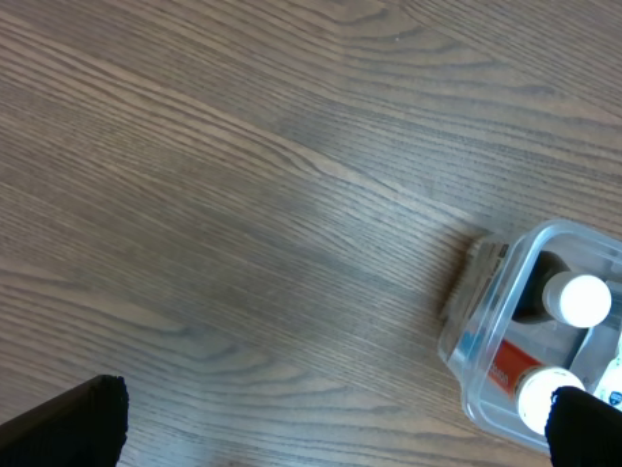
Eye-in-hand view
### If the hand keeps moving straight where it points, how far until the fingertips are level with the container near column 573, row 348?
About 22.0 cm.

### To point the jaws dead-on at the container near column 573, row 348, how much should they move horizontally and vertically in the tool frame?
It's 19.8 cm right and 16.5 cm down.

